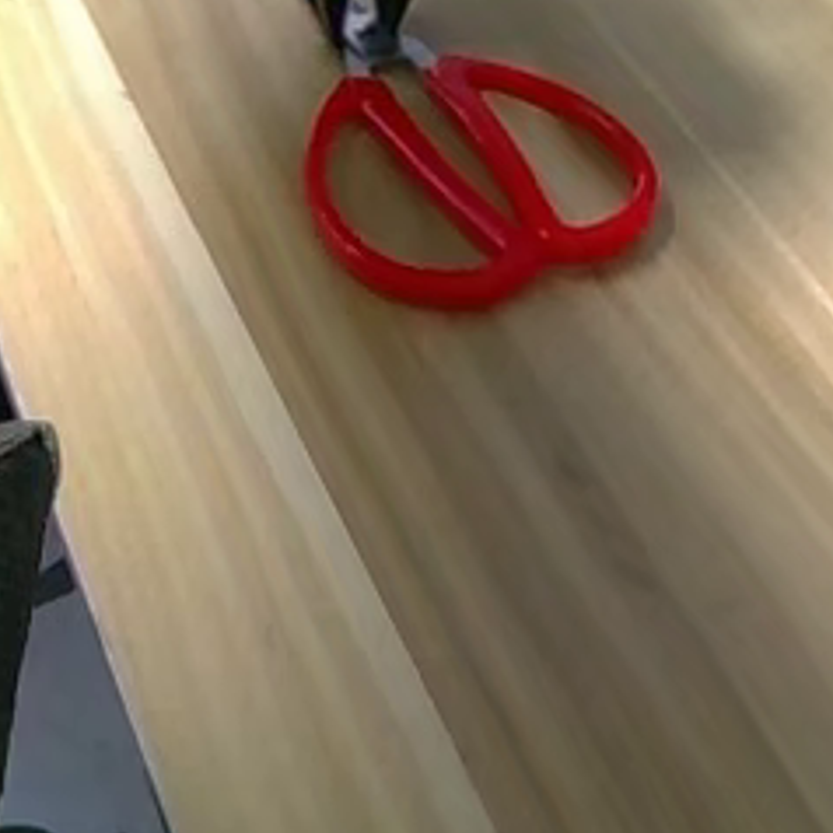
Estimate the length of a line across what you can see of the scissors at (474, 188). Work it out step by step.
Physical size ≈ 8.8 cm
Opposite edges: (308, 144), (646, 234)
Size in the image = √((646 - 308)² + (234 - 144)²) = 350 px
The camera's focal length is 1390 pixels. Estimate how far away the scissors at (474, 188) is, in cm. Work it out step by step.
Distance = focal length · physical size / size in the image = 1390 · 8.8 / 350 = 34.9 cm
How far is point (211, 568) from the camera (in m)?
0.276
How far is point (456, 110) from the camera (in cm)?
36.7
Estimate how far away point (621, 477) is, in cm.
30.0
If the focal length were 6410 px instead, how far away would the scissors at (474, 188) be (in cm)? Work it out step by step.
Distance = focal length · physical size / size in the image = 6410 · 8.8 / 350 = 161.2 cm
